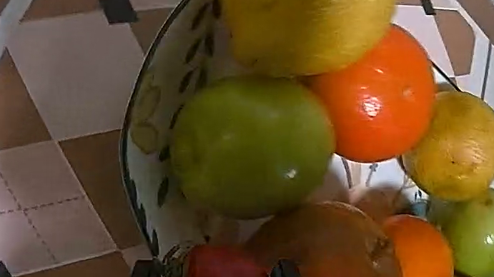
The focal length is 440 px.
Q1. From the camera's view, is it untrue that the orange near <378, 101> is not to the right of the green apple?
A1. yes

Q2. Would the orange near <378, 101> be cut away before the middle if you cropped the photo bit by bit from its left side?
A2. no

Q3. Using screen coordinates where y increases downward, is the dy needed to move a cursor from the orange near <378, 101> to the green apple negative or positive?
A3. positive

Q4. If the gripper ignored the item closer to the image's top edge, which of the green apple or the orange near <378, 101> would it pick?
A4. the green apple

